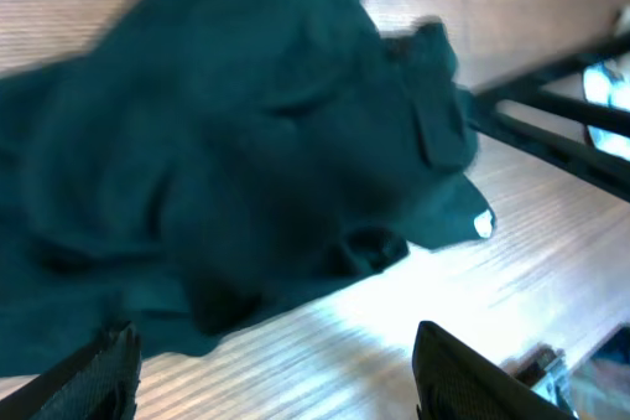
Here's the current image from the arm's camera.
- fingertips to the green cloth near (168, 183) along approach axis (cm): 14.5
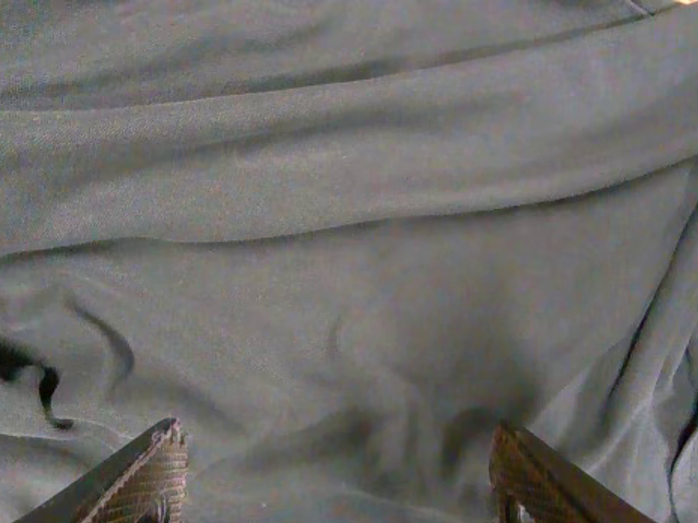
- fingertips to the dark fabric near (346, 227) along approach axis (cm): 16.3
